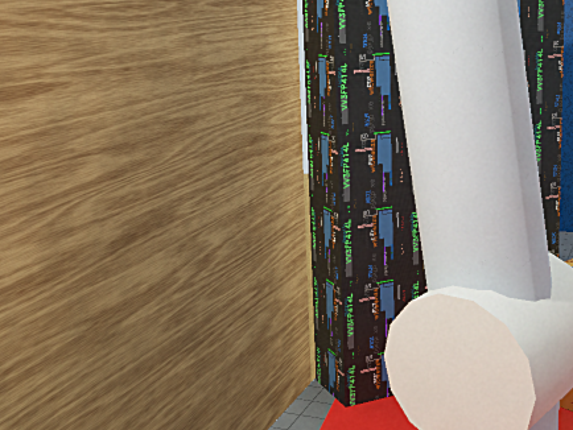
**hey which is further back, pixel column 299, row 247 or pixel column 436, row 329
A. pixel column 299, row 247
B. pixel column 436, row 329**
A. pixel column 299, row 247

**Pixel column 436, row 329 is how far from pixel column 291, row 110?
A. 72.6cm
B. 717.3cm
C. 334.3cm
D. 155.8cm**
A. 72.6cm

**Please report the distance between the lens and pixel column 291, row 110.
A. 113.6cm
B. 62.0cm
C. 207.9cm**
A. 113.6cm

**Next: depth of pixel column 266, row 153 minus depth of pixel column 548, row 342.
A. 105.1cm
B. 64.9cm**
B. 64.9cm

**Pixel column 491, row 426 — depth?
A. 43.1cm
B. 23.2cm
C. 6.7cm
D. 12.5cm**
A. 43.1cm

